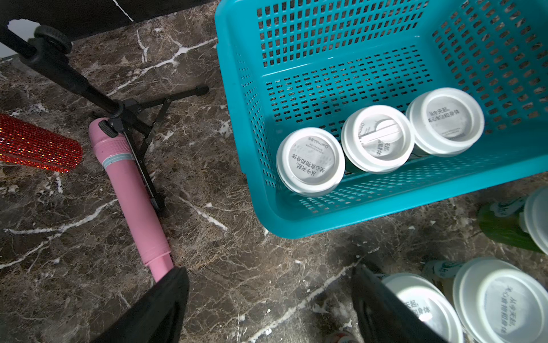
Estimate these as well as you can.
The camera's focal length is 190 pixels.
Suppose the black tripod stand near (42, 53) moved straight down the image without any sideways drift. Would it end up in the left half of the frame? Answer: Yes.
As seen from the camera, a string stretched from the gripper to the yogurt cup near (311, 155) would run in which direction, left or right? Answer: Right.
